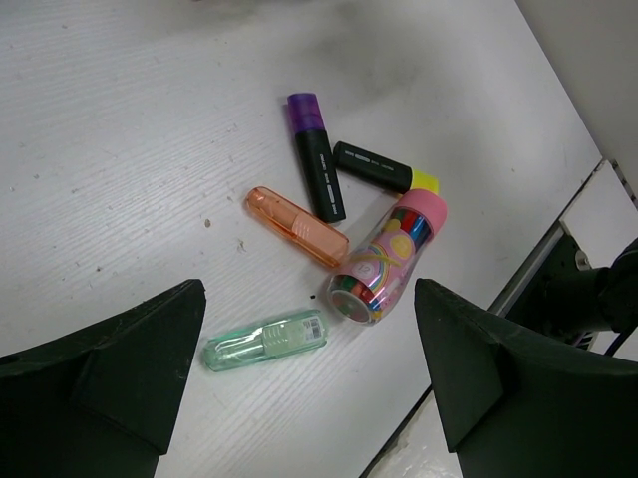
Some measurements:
Query: As seen in the frame, should the orange highlighter at <320, 239> be carried up or down to reach the purple highlighter at <311, 136>?
(1) up (2) down
Result: 1
Query: Is the measured width of the orange highlighter at <320, 239> below 43 mm?
(1) Yes (2) No
Result: 1
Query: The purple highlighter at <311, 136> wider than 11 mm?
(1) No (2) Yes
Result: 2
